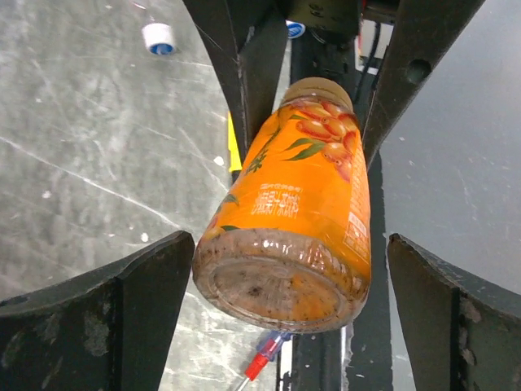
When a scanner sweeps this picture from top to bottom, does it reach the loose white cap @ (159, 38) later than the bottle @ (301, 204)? no
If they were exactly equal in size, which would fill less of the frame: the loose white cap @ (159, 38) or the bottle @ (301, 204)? the loose white cap
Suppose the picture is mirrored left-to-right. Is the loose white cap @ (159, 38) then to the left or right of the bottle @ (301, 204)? right
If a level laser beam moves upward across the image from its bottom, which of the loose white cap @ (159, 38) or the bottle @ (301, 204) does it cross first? the bottle
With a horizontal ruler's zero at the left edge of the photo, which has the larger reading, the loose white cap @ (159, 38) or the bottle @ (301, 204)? the bottle
